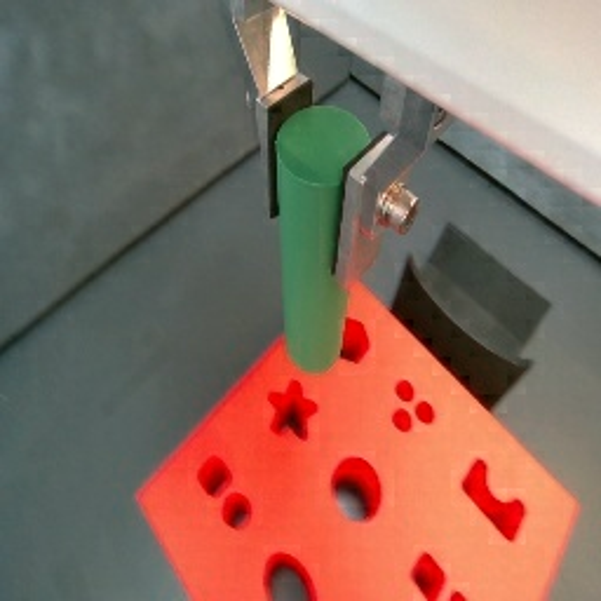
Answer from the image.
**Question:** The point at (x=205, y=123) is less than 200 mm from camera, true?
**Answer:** No.

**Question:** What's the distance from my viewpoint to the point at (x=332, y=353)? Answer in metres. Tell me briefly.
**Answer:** In camera coordinates, the point at (x=332, y=353) has a depth of 0.182 m.

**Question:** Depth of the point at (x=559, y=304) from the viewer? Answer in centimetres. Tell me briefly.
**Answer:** From the viewpoint of this photo, the point at (x=559, y=304) is 40.6 cm away.

